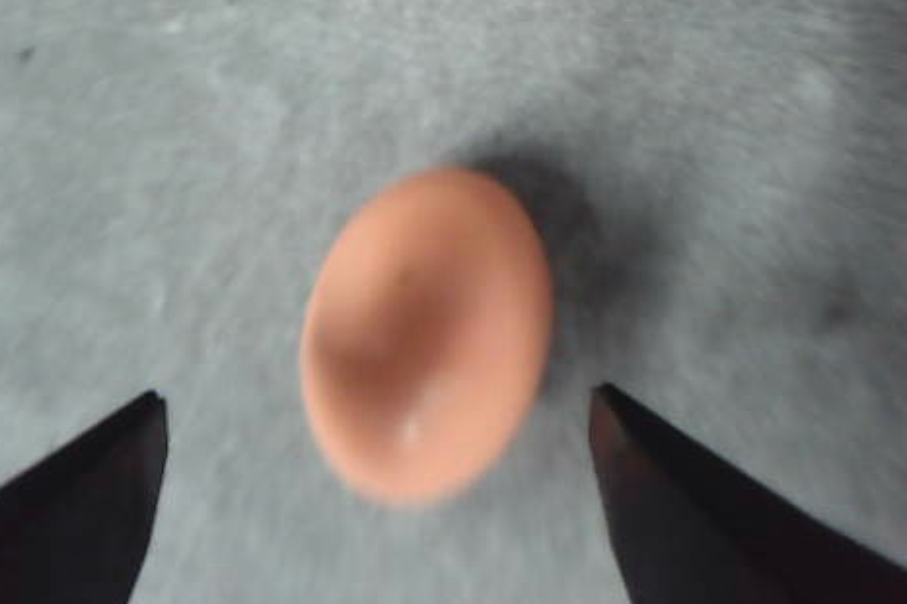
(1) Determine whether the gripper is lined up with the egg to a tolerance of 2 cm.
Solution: yes
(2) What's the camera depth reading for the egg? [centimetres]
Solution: about 14.3 cm
